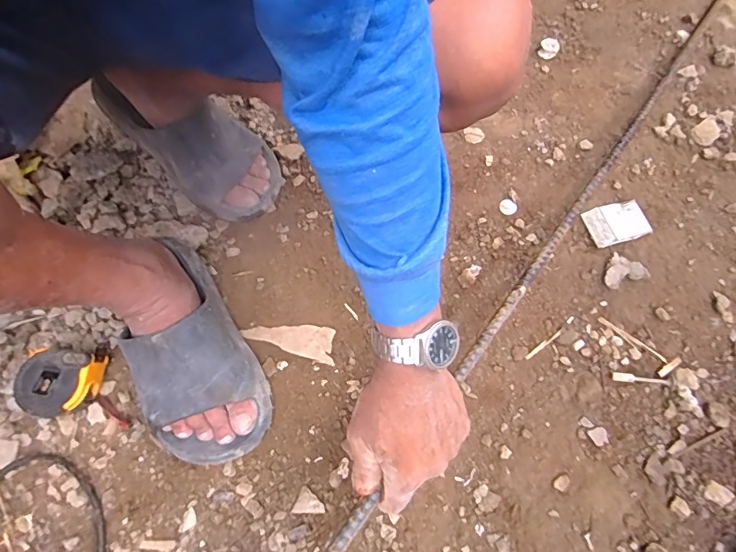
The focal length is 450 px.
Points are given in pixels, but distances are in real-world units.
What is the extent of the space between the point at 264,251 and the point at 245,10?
299mm

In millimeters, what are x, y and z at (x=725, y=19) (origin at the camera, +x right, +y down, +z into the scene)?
(567, -407, 660)

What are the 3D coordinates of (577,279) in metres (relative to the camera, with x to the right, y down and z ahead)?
(0.248, 0.004, 0.508)

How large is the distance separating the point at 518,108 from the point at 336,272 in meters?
0.36

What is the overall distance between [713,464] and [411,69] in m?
0.46

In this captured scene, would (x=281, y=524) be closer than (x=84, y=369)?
Yes

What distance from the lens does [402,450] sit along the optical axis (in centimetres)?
33.1

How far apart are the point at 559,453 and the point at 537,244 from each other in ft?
0.79

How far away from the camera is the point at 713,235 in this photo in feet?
1.65

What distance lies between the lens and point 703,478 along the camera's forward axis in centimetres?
40.1

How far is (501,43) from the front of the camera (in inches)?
11.64

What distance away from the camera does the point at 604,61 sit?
2.168ft

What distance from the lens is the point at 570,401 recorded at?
0.45 metres

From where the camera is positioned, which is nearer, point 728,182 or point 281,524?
point 281,524

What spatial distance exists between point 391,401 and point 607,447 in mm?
242

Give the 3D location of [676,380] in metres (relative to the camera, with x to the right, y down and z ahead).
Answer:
(0.321, 0.108, 0.437)

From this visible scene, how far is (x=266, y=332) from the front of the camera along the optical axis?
0.54 metres

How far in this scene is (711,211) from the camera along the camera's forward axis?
1.695 ft

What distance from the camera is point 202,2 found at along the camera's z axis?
331mm

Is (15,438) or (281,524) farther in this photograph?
(15,438)

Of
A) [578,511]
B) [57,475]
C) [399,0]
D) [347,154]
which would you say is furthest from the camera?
[57,475]

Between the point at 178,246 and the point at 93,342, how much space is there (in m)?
0.15

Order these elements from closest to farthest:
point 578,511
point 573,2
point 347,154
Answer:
point 347,154, point 578,511, point 573,2
